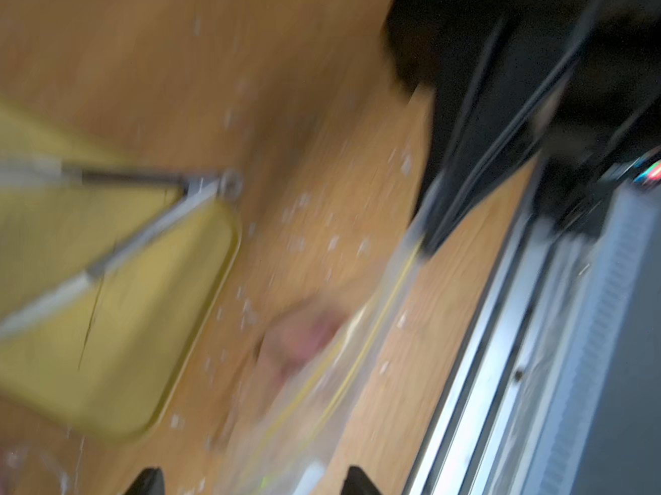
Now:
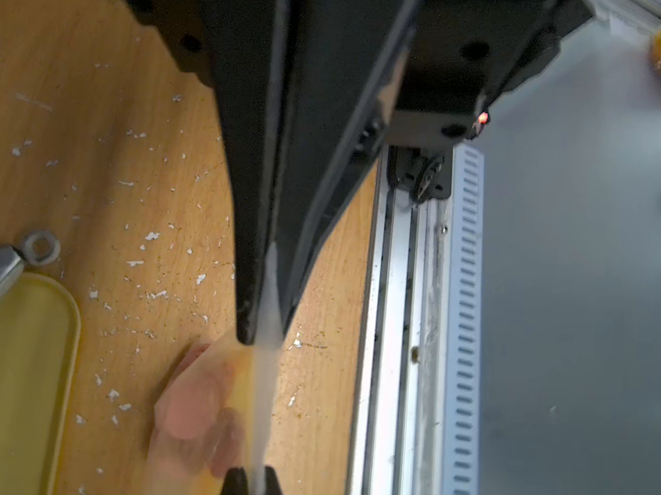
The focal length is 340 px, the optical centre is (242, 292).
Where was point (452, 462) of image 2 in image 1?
[535, 493]
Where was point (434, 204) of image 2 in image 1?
[578, 244]
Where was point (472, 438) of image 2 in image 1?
[564, 479]
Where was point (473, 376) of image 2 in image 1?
[581, 423]
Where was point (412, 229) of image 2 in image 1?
[547, 261]
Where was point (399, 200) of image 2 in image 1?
[539, 231]
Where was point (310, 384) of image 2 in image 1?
[404, 361]
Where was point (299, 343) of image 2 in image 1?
[402, 323]
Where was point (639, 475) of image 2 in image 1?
out of view
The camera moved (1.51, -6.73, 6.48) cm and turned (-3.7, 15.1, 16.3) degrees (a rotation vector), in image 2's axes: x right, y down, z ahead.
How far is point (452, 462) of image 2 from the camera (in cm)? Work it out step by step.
In image 1: (535, 493)
Lens distortion: small, but non-square pixels can throw off triangulation
Depth by eye ≈ 31.7 cm
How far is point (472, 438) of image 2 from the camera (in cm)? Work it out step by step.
In image 1: (564, 479)
Lens distortion: small, but non-square pixels can throw off triangulation
Depth by eye ≈ 32.6 cm
